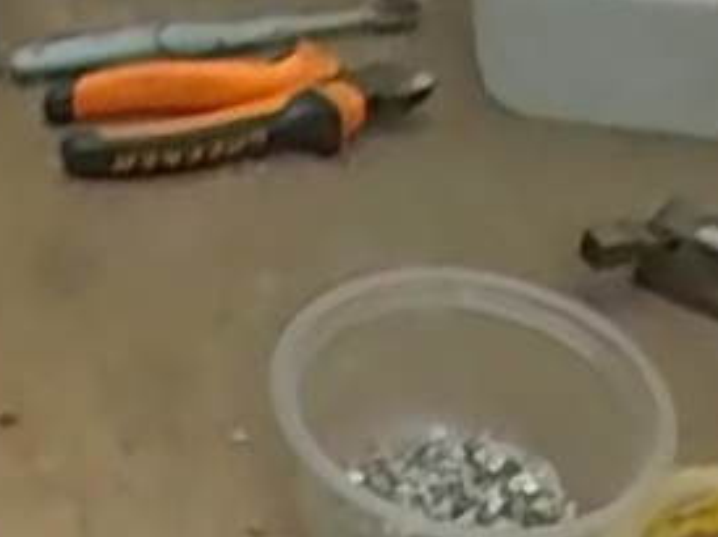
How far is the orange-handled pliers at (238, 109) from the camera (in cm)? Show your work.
Opposite edges: (50, 124), (434, 82)
True size parallel to the image plane ≈ 15.0 cm
Apparent size = √((434 - 50)² + (124 - 82)²) = 386 px
Focal length ≈ 1870 px
Depth = focal length · true size / apparent size = 1870 · 15.0 / 386 = 72.7 cm
